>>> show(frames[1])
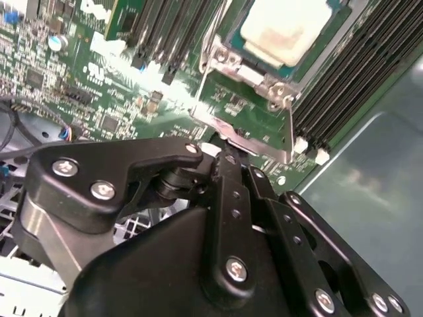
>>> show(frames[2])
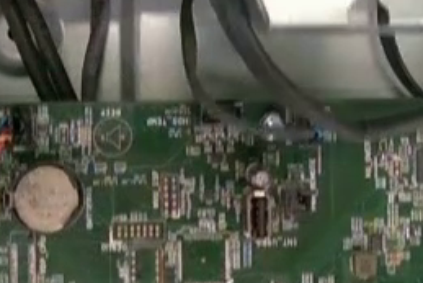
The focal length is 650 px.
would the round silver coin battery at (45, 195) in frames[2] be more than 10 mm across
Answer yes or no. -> Yes
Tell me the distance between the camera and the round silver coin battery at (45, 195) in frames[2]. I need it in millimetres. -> 199 mm
